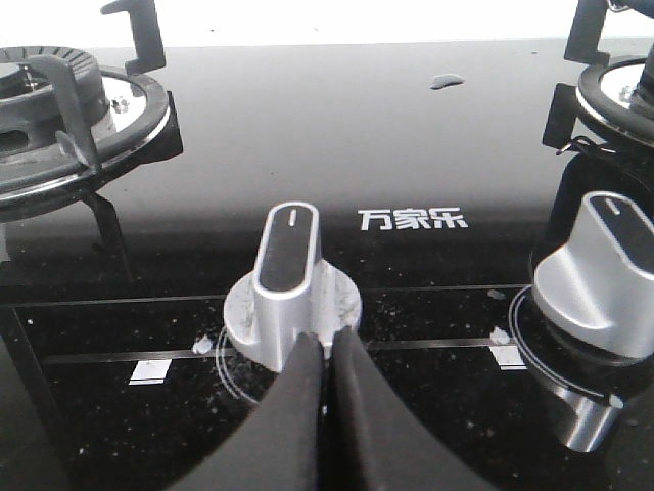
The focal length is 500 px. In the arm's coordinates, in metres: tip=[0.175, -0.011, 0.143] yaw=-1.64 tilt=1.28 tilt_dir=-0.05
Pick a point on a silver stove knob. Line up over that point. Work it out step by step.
Silver stove knob: pixel (289, 282)
Going straight down, the gripper lands at: (328, 451)
Error right in the image: about -0.009 m
Error up in the image: about 0.022 m
Image right, in the arm's axes = (cos(yaw), sin(yaw)) = (cos(-1.64), sin(-1.64)) = (-0.069, -0.998)
Image up, in the arm's axes = (-sin(yaw), cos(yaw)) = (0.998, -0.069)
Move = error right * image right + error up * image up = -0.009 * (-0.069, -0.998) + 0.022 * (0.998, -0.069) = (0.023, 0.007) m
Target = tip + move = (0.175, -0.011) + (0.023, 0.007) = (0.198, -0.004) m
Length of the move = sqrt(0.023^2 + 0.007^2) = 0.024 m
Already lined up (within 0.02 m)? 0.024 >= 0.02, so no
